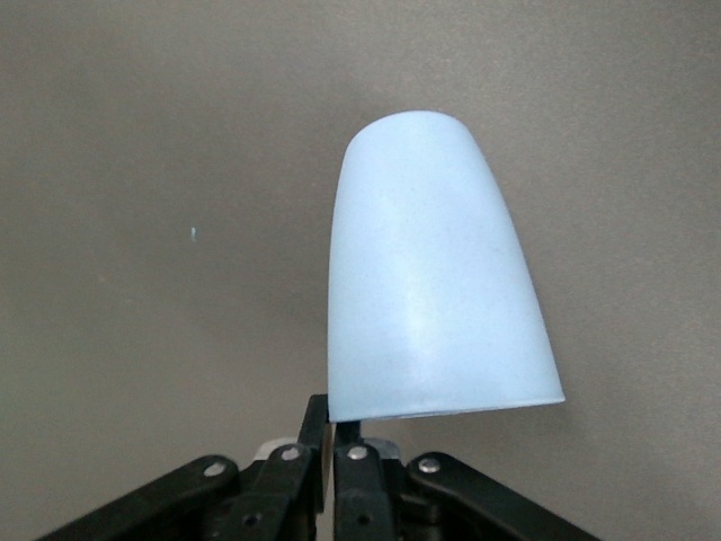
The light-blue cup appears at a camera distance of 5.4 inches.
The real-world width of the light-blue cup is close to 2.8 inches.
